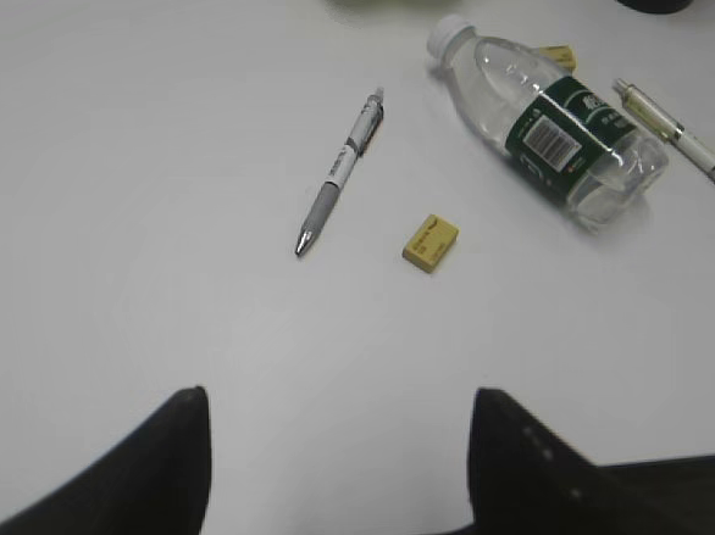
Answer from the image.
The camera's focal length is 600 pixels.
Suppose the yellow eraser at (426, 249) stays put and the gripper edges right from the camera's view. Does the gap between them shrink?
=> yes
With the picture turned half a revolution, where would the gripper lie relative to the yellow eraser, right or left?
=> right
